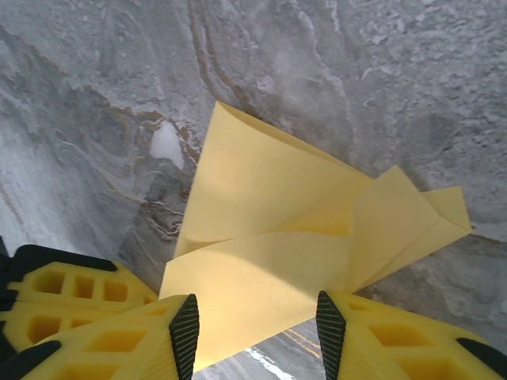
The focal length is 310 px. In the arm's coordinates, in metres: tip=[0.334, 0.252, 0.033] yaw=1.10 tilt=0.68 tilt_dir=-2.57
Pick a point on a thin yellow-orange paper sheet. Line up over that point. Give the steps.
Thin yellow-orange paper sheet: pixel (286, 223)
Going straight down, the gripper lands at: (277, 293)
Gap right in the image ≈ 0.003 m
Gap up in the image ≈ 0.024 m
Image right, in the arm's axes = (cos(yaw), sin(yaw)) = (cos(1.10), sin(1.10)) = (0.454, 0.891)
Image up, in the arm's axes = (-sin(yaw), cos(yaw)) = (-0.891, 0.454)
Move = gap right * image right + gap up * image up = 0.003 * (0.454, 0.891) + 0.024 * (-0.891, 0.454) = (-0.020, 0.014) m
Target = tip + move = (0.334, 0.252) + (-0.020, 0.014) = (0.314, 0.266) m
Length of the move = sqrt((-0.020)^2 + 0.014^2) = 0.024 m
Lined up already (within 0.02 m)? 0.024 >= 0.02, so no
